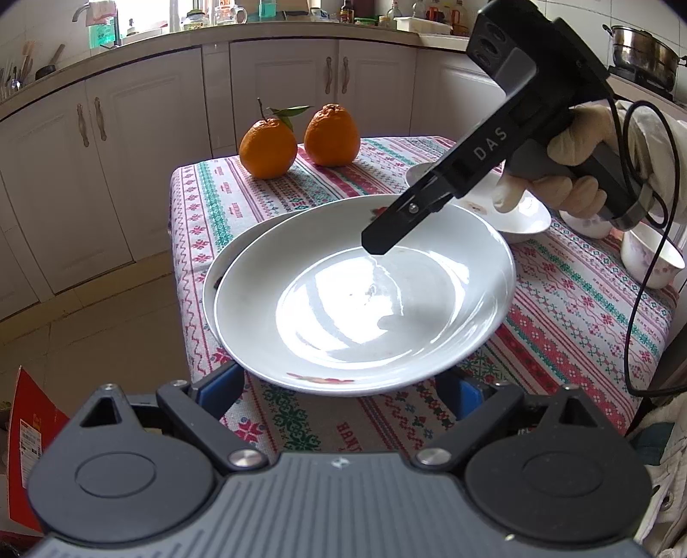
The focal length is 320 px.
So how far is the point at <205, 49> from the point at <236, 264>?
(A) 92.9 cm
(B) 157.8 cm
A
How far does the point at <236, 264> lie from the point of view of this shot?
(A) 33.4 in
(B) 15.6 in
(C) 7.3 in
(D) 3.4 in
C
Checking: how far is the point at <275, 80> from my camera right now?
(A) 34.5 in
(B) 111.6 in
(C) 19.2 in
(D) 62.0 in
A
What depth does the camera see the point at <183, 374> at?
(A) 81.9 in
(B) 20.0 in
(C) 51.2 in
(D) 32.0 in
D
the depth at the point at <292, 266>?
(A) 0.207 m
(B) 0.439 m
A
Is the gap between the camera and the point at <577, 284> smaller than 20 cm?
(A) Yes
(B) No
B
